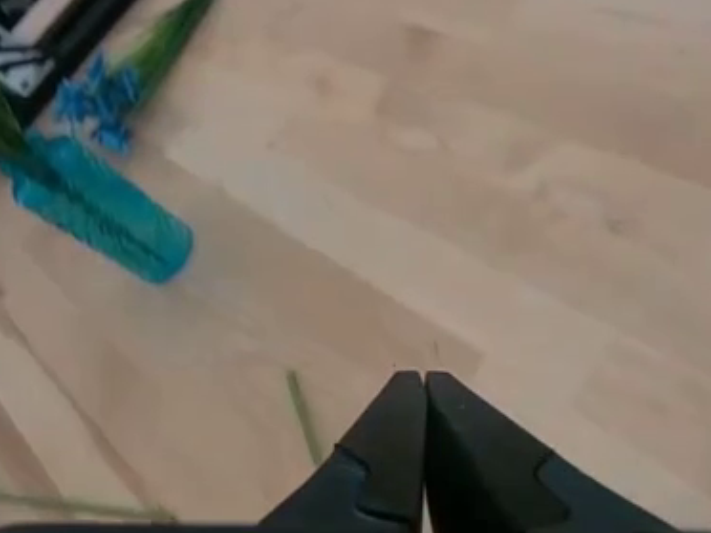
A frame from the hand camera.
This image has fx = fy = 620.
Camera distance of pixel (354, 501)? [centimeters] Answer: Close to 6.0 centimeters.
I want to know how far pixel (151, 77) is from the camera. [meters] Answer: The camera is 0.580 meters from pixel (151, 77).
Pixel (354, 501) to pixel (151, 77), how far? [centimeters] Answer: They're about 58.8 centimeters apart.
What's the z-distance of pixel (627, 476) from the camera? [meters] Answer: It's 0.278 meters away.
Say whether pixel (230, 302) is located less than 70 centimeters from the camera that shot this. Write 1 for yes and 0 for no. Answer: 1
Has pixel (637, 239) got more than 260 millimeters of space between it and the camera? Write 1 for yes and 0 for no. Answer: 1
